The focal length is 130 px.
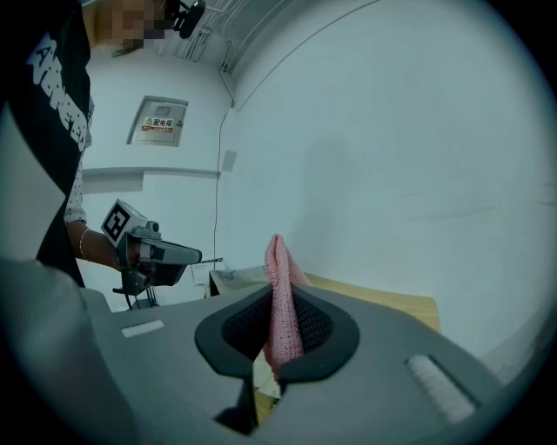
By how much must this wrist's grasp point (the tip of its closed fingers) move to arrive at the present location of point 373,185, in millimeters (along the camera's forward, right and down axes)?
(251, 303, -160)

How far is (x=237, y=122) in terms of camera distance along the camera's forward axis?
109.0 cm

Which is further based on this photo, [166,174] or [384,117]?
[166,174]

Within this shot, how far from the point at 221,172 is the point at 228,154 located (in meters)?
0.182

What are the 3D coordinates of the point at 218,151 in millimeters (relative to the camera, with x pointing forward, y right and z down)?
(1091, -579, -638)

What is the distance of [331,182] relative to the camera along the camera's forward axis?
474 millimetres

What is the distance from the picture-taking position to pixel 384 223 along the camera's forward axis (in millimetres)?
341

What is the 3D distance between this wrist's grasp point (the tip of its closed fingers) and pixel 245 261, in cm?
99.8

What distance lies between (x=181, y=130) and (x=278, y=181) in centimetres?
108.4

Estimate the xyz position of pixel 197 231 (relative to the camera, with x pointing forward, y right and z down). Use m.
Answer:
(1.023, -0.720, 0.108)

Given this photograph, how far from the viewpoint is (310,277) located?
53.6 cm

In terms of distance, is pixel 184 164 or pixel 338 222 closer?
pixel 338 222

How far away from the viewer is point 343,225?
44.8 centimetres

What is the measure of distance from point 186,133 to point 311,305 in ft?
4.826

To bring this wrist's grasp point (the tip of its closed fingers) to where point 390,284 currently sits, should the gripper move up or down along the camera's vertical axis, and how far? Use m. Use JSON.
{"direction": "down", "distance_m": 0.158}

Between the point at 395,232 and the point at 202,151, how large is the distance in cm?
140.9

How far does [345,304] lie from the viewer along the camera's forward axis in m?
0.060

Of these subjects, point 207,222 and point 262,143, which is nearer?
point 262,143

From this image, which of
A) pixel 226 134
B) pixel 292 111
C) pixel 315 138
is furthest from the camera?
pixel 226 134

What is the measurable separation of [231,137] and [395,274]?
149.0cm

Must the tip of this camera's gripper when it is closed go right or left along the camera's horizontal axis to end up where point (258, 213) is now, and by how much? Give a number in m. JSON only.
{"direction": "left", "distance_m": 0.132}

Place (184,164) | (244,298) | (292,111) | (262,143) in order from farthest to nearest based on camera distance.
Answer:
(184,164), (262,143), (292,111), (244,298)

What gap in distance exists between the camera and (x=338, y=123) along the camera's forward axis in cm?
42.1

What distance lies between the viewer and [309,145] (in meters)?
0.533

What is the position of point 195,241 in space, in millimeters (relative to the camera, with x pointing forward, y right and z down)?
(1010, -733, 190)

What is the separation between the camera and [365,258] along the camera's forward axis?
0.387 meters

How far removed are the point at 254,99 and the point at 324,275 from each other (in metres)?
1.357
